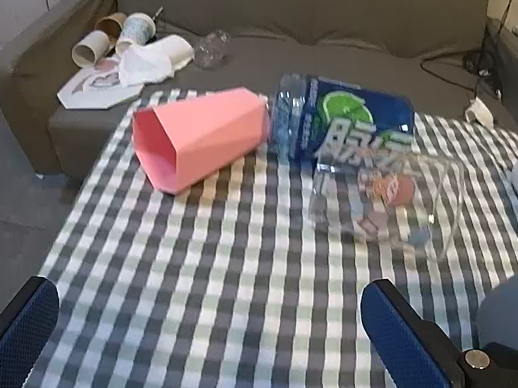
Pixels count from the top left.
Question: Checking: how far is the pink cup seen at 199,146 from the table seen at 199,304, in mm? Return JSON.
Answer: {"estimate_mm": 100}

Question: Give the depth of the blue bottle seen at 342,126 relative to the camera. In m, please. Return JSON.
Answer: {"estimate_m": 0.245}

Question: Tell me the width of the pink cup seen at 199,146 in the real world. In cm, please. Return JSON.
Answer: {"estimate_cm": 5.6}

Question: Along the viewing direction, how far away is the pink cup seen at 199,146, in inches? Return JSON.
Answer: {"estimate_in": 9.4}

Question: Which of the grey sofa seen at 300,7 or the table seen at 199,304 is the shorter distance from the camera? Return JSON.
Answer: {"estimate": "table"}

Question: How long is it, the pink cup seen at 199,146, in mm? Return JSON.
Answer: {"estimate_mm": 102}

